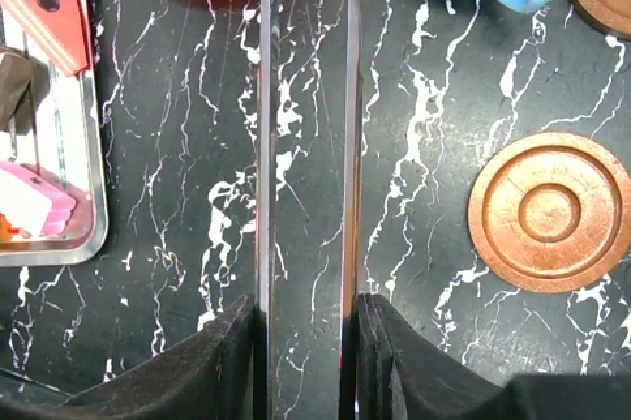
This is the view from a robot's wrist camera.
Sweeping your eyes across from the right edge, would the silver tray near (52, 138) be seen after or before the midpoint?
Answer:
after
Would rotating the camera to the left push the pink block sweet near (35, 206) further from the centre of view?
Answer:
no
